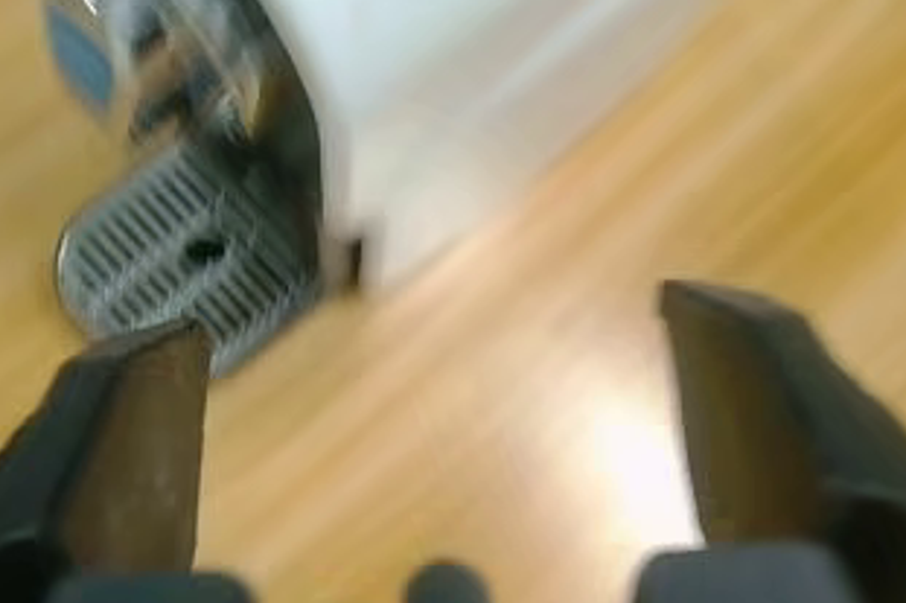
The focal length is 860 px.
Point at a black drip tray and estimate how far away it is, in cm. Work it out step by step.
Location: (179, 243)
Endpoints: (116, 187), (248, 354)
Span in the image = √((248 - 116)² + (354 - 187)²) = 213 px
Real span ≈ 8.2 cm
Distance = focal length · real span / span in the image = 860 · 8.2 / 213 = 33.1 cm
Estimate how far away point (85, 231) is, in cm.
32.8
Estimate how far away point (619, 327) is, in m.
0.372
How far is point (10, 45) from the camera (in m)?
0.362
